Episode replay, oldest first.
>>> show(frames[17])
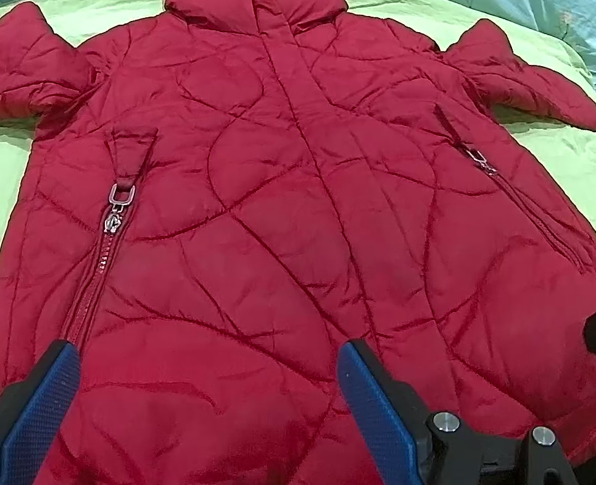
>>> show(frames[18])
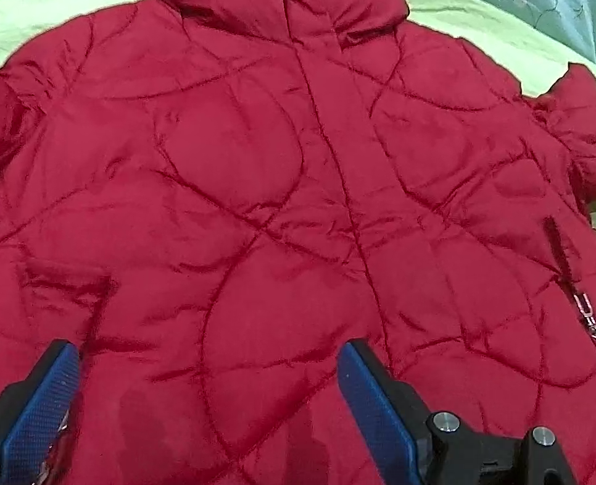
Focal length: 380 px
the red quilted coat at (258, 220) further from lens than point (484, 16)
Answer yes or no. No.
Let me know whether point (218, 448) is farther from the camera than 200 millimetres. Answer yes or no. No.
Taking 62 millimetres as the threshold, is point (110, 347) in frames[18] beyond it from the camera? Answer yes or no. Yes.
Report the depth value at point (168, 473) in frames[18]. Along the camera's viewing axis, point (168, 473) in frames[18] is 121 millimetres out.
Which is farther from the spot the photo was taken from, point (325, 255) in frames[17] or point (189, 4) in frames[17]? Of point (325, 255) in frames[17] and point (189, 4) in frames[17], the more remote from the camera is point (189, 4) in frames[17].
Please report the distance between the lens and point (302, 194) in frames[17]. Measured from the camera, point (302, 194) in frames[17] is 278 millimetres away.
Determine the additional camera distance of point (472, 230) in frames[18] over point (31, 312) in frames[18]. Behind point (31, 312) in frames[18], at a greater camera distance, sits point (472, 230) in frames[18], by 90 millimetres.
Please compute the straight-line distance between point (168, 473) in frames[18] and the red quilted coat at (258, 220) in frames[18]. Measured in 3D, the distance from point (168, 473) in frames[18] to the red quilted coat at (258, 220) in frames[18] is 124 millimetres.
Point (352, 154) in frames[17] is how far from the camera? In camera coordinates, point (352, 154) in frames[17] has a depth of 307 millimetres.
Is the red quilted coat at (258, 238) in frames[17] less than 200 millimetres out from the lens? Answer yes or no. No.
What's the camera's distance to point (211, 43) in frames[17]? Along the camera's viewing axis, point (211, 43) in frames[17] is 403 millimetres out.
